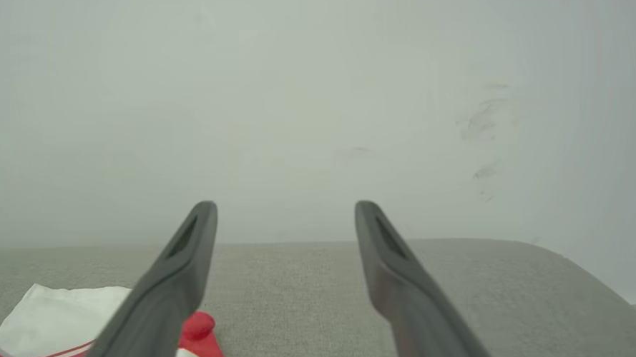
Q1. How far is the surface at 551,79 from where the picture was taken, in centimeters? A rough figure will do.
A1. About 58 centimeters.

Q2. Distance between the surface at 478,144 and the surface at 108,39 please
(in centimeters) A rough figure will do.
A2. Approximately 63 centimeters.

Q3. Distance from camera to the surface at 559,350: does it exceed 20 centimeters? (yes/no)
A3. yes

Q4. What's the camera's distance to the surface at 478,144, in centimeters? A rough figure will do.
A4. The depth is 61 centimeters.

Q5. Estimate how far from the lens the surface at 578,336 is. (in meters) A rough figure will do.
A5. The camera is 0.30 meters from the surface at 578,336.

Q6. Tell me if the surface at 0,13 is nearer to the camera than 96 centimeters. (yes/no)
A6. yes

